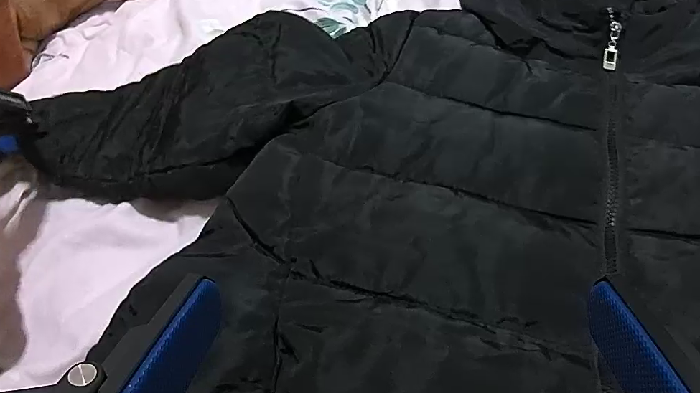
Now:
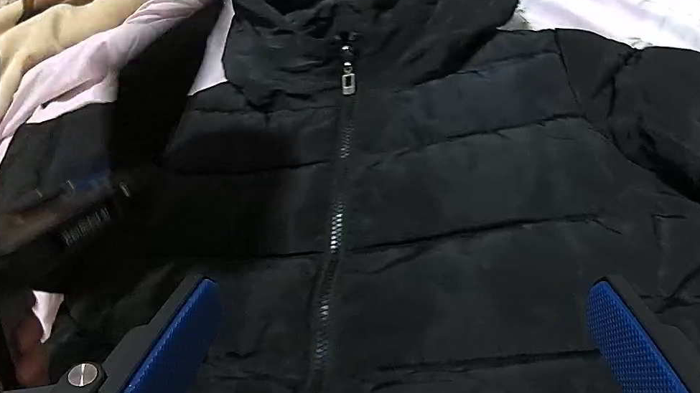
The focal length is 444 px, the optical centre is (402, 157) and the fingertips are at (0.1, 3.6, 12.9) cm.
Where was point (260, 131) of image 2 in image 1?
[520, 75]
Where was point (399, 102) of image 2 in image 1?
[659, 95]
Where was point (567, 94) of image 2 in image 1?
out of view
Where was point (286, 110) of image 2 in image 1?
[543, 62]
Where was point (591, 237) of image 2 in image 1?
out of view
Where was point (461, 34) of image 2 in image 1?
out of view
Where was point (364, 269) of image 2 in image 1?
[650, 253]
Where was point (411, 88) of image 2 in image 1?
[668, 85]
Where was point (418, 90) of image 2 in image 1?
[676, 90]
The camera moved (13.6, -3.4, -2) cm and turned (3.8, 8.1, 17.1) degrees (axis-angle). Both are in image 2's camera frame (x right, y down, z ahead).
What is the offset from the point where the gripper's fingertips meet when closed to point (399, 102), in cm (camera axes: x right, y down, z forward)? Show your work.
Match in image 1: (659, 95)
Lens distortion: too large to triangulate
Estimated depth ≈ 33.6 cm
Right of the camera = (x − centre x) × depth / focal length = (399 − 402) × 33.6 / 444 = -0.2 cm
Down from the camera = (y − centre y) × depth / focal length = (102 − 157) × 33.6 / 444 = -4.2 cm
From the fingertips = (right, down, depth) − fingertips = (-0.2, -4.2, 33.6) − (0.1, 3.6, 12.9) = (-0.3, -7.8, 20.7) cm
Would closing now pinch that exact spot? no
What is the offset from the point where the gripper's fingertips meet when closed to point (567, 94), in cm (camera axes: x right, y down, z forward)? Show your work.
Match in image 1: out of view, so can't triangulate
Estimated depth ≈ 29.7 cm
Right of the camera ≈ 11.7 cm
Down from the camera ≈ -4.5 cm
From the fingertips = (right, down, depth) − fingertips = (11.7, -4.5, 29.7) − (0.1, 3.6, 12.9) = (11.6, -8.1, 16.8) cm
Would closing now pinch that exact spot? no
